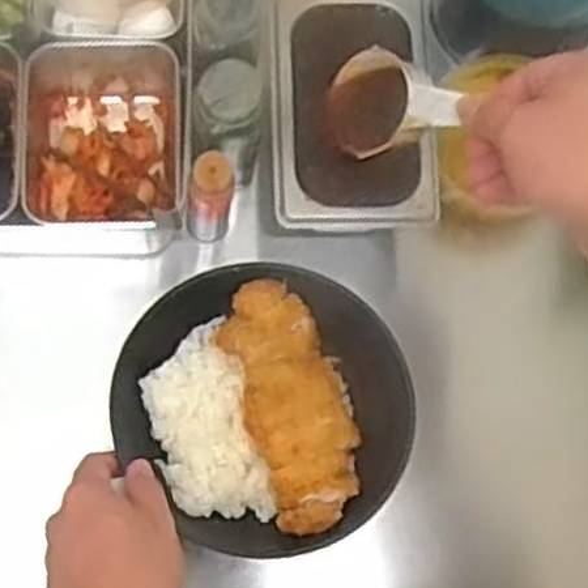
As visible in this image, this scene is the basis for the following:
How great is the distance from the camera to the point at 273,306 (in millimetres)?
617

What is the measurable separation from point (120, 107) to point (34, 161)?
0.270 ft

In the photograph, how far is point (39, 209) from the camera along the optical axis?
25.88 inches

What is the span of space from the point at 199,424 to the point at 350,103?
215 mm

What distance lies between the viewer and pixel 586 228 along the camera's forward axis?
48.2 cm

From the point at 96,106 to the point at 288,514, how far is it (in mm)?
333

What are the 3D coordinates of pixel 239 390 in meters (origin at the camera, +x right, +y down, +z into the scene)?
(-0.035, 0.062, 0.617)

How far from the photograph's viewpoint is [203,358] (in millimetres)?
619

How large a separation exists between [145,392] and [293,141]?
7.47 inches

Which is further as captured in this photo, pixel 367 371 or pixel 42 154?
pixel 42 154

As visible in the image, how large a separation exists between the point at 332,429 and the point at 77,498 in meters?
0.174

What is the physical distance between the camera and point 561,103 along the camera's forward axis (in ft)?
1.625

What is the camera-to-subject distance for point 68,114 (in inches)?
27.72

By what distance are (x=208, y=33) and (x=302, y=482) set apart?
292mm

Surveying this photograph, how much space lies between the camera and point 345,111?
0.619 metres

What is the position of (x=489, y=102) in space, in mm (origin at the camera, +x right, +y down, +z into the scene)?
(102, -100, 556)

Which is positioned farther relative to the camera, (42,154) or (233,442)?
(42,154)

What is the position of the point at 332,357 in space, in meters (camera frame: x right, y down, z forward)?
(0.024, 0.042, 0.629)

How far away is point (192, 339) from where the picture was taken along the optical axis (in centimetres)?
62.1

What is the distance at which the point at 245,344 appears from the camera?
606mm
